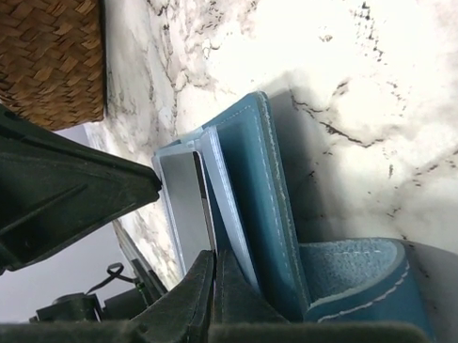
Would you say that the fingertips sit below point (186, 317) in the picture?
no
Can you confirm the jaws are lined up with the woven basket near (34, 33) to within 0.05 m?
no
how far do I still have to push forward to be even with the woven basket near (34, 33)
15.3 cm
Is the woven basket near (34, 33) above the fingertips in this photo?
yes
